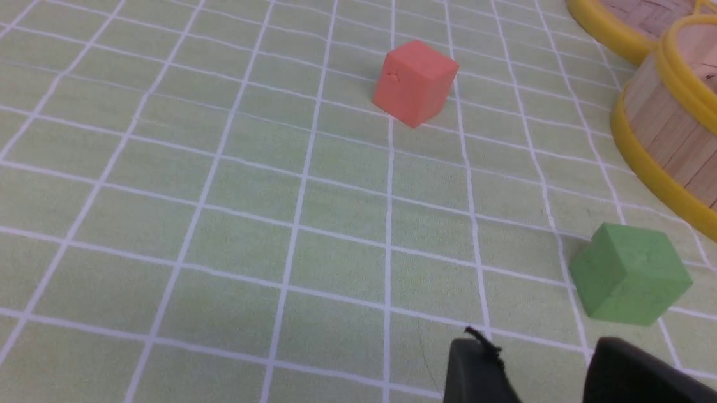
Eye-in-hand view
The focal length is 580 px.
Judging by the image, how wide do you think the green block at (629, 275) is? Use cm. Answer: 6
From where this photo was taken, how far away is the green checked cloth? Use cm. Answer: 26
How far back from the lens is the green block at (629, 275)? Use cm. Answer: 28
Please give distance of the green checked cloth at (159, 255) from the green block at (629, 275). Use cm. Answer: 22
